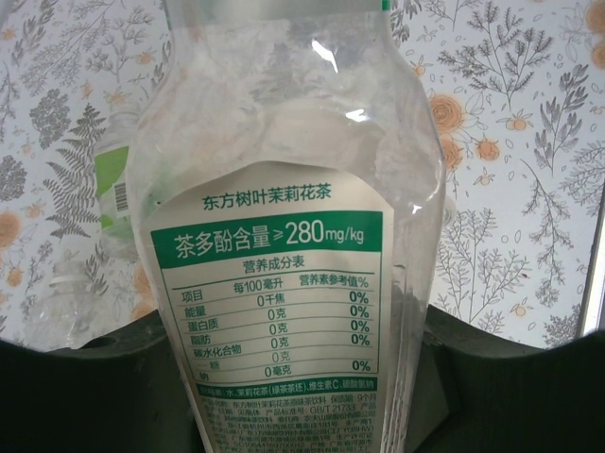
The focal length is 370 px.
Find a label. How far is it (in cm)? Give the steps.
Location: (110, 162)
Edge pixels: (111, 149), (113, 226)
Apparent span = sqrt((113 - 111)^2 + (226 - 149)^2) = 77 px
Actual span ≈ 7.3 cm
Depth = focal length * actual span / apparent span = 370 * 7.3 / 77 = 35.1 cm
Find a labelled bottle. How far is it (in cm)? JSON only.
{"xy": [120, 244], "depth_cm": 38.5}
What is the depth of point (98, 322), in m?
0.372
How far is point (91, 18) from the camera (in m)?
0.452
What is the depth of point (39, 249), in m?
0.400
